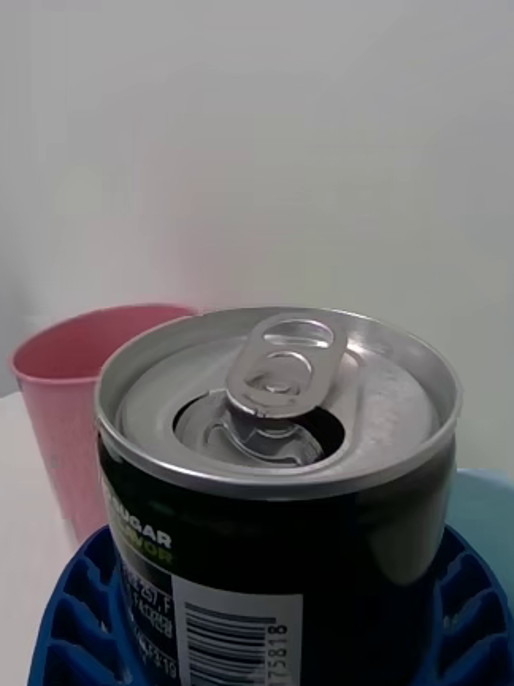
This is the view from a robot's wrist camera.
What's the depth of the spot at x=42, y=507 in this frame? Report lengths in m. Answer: 0.707 m
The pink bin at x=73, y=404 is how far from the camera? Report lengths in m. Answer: 0.470 m
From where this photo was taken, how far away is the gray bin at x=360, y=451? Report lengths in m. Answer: can't see any gray bin
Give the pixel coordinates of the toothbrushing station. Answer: not in view
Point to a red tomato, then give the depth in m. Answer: not in the image
